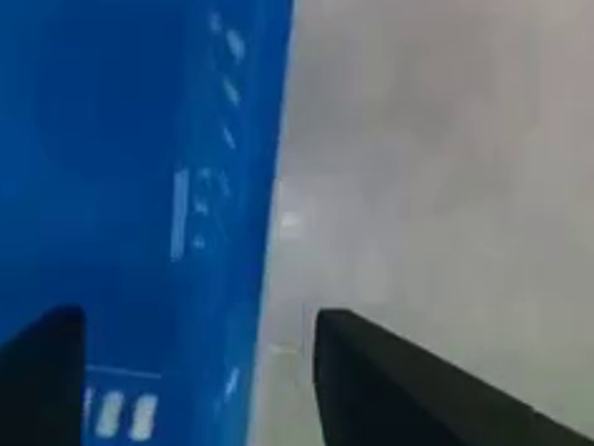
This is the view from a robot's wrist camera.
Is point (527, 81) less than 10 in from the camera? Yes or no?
Yes
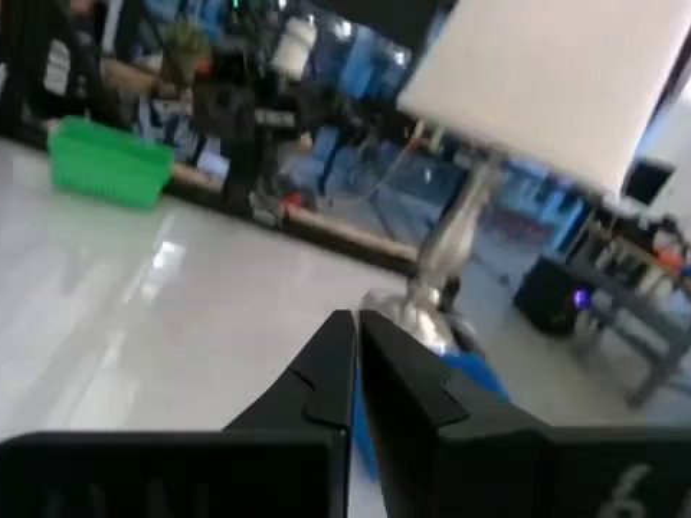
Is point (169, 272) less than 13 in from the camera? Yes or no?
No
